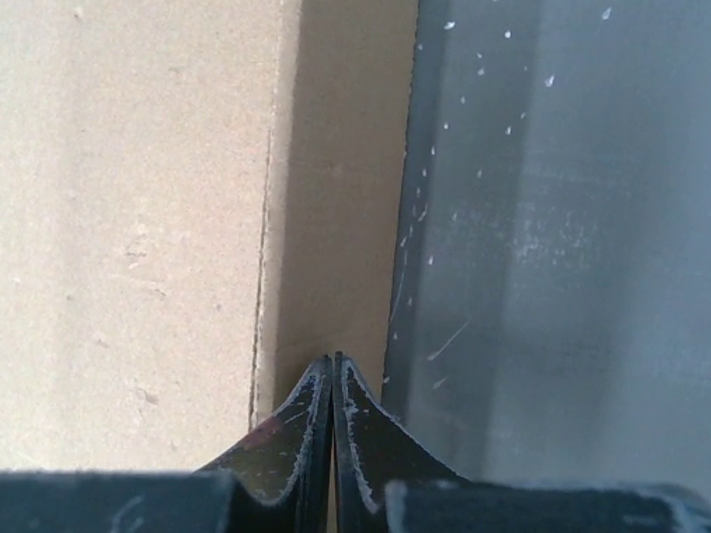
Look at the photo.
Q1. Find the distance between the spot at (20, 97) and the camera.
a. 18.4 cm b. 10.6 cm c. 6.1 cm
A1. a

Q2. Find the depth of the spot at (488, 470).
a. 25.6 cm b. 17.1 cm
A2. b

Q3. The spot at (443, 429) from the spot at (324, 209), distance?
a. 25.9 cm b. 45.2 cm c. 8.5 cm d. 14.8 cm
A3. c

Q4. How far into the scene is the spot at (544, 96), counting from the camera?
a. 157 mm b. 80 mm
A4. a

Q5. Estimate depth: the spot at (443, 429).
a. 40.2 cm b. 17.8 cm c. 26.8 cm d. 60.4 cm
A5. b

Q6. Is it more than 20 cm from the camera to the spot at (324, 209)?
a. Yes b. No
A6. b

